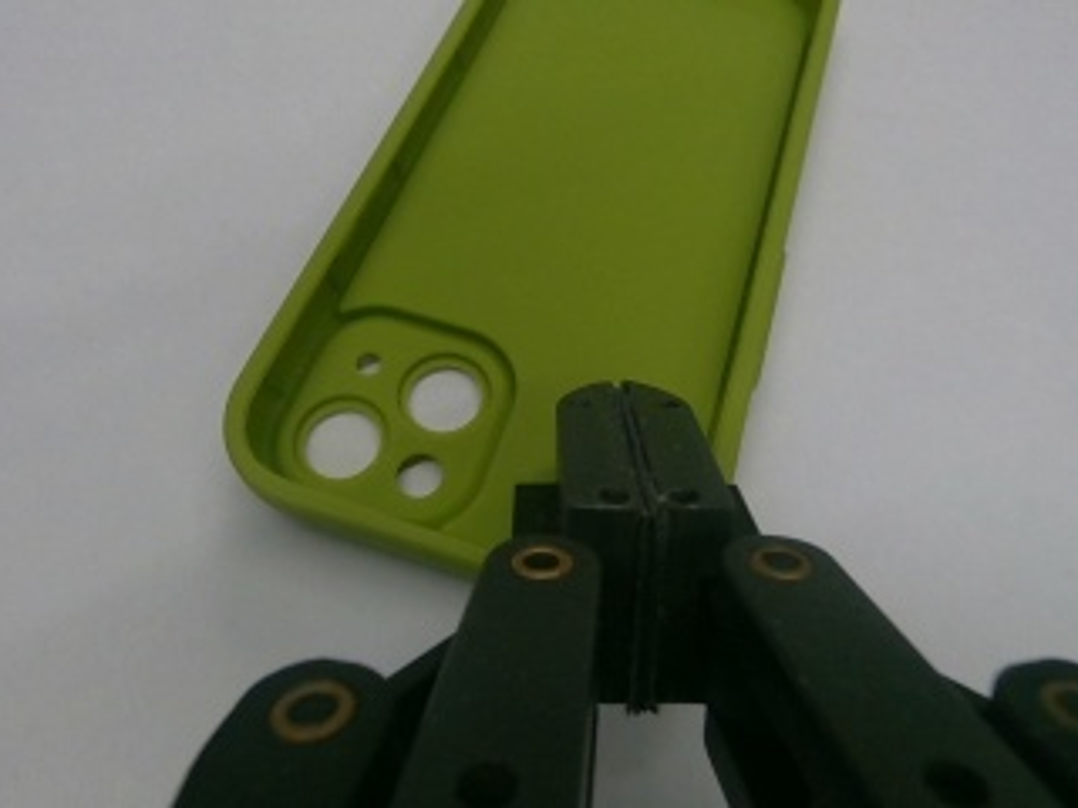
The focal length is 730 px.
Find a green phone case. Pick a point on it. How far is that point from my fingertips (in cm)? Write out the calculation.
Where the fingertips would meet: pixel (605, 452), depth ~ 11.4 cm
Green phone case: pixel (550, 257), depth ~ 12.8 cm
Ahead = object depth - fingertip depth = 12.8 - 11.4 = 1.4 cm
Right of the fingertips ~ -0.8 cm
Down from the fingertips ~ -3.3 cm
Total distance = sqrt(ahead**2 + right**2 + down**2) = sqrt(1.4**2 + (-0.8)**2 + (-3.3)**2) = 3.7 cm
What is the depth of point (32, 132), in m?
0.152
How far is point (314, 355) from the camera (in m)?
0.127
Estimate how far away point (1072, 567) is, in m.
0.114
